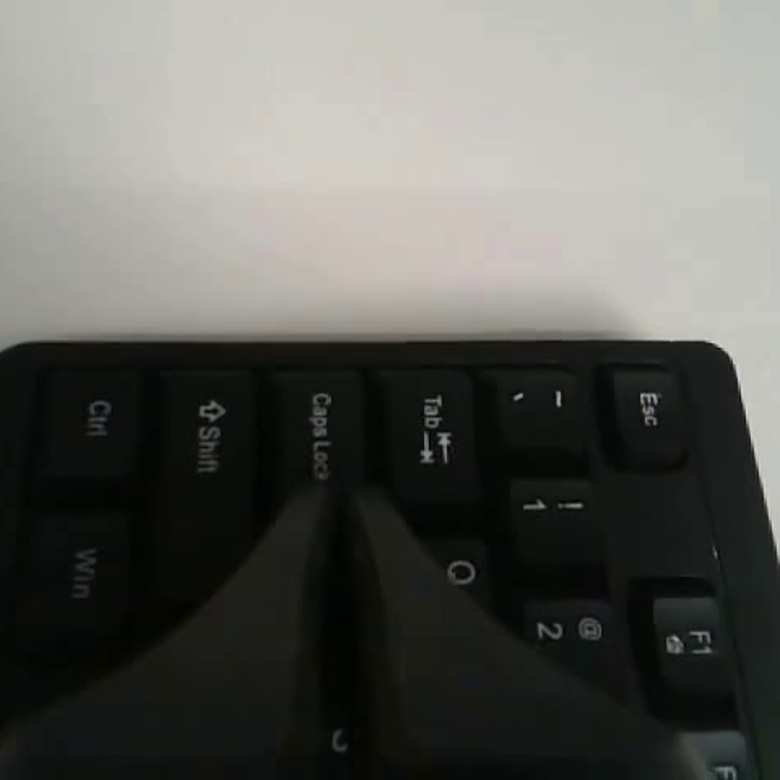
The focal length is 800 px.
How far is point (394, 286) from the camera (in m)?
0.168
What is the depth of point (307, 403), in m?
0.137
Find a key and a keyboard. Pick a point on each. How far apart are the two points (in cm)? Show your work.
Key: at (203, 504), depth: about 12.9 cm
Keyboard: at (550, 502), depth: about 13.2 cm
Gap in the image plane: about 5.7 cm
Depth gap = 13.2 - 12.9 = 0.3 cm
Straight-line distance = sqrt(gap in the image plane^2 + depth gap^2) = sqrt(5.7^2 + 0.3^2) = 5.7 cm
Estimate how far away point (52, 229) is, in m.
0.167
